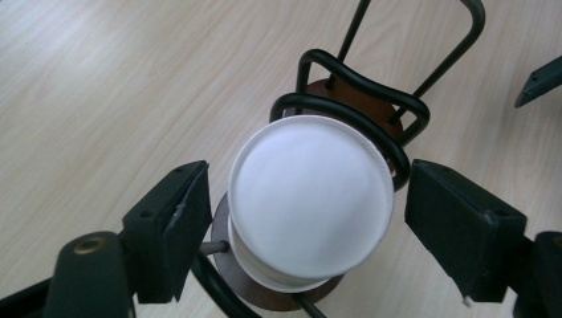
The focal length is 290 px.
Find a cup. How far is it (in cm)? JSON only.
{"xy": [310, 190], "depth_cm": 9.8}
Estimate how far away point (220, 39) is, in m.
0.286
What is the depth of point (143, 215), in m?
0.067
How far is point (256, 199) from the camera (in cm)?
9.7
